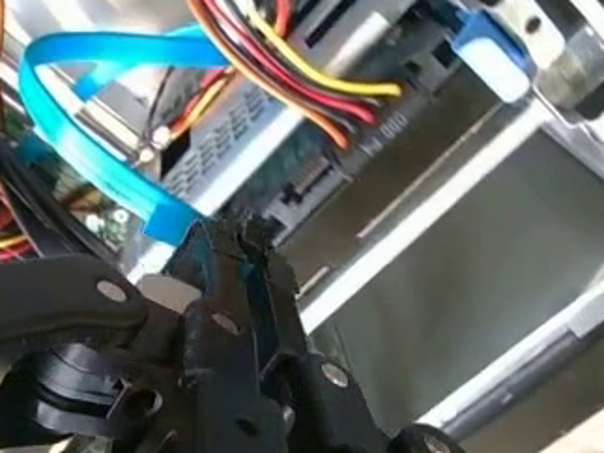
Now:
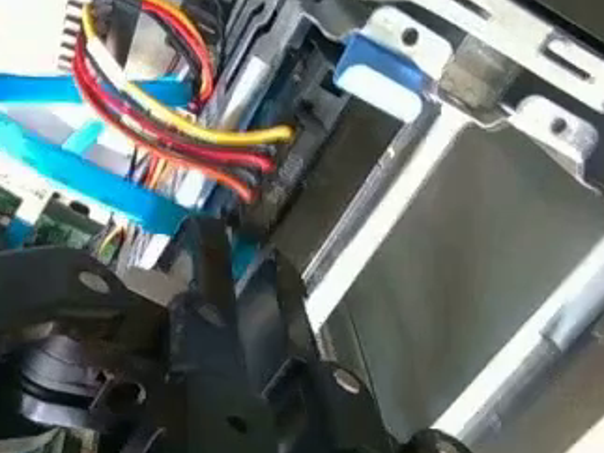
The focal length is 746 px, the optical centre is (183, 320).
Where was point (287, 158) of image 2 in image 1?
[392, 114]
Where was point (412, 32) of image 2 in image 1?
[535, 21]
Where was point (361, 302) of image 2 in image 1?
hidden
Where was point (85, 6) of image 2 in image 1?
out of view
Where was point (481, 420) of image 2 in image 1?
[494, 394]
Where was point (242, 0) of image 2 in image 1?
out of view
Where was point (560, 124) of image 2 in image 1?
out of view
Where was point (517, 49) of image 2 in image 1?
out of view
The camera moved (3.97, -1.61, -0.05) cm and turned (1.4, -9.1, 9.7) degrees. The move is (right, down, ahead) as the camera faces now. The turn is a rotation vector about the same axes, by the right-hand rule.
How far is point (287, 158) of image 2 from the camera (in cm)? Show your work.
Same point in image 1: (392, 114)
Lens distortion: small
Without the rotation = (392, 114) rotated by (-1.4, 9.1, -9.7) degrees = (485, 79)
Disparity in x = 485 - 287 = 198 px
Pixels from centre = 485 - 183 = 302 px
Depth = (focal length * move right - pixels from centre * move ahead) / disparity = (746 * 3.97 - 302 * (-0.05)) / 198 = (2961.62 - (-15.1)) / 198 = 2976.72 / 198 = 15.0 cm
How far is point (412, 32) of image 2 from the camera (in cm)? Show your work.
Same point in image 1: (535, 21)
Lens distortion: small
Without the rotation = (535, 21) rotated by (-1.4, 9.1, -9.7) degrees = (626, -53)
Disparity in x = 626 - 412 = 214 px
Pixels from centre = 626 - 183 = 443 px
Depth = (focal length * move right - pixels from centre * move ahead) / disparity = (746 * 3.97 - 443 * (-0.05)) / 214 = (2961.62 - (-22.15)) / 214 = 2983.77 / 214 = 13.9 cm
